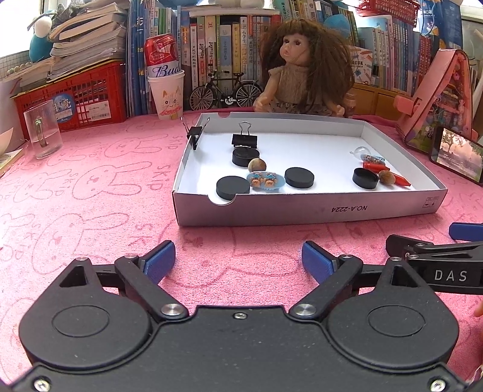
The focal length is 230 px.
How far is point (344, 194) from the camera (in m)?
0.171
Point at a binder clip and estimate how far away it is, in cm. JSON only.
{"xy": [193, 134], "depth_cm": 26.6}
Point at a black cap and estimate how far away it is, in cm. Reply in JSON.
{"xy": [228, 185], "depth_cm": 22.1}
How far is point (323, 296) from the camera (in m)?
0.066
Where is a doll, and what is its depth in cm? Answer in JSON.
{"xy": [307, 74], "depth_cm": 38.1}
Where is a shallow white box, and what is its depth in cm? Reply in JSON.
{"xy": [316, 143], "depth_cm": 34.0}
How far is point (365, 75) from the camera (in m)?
0.459
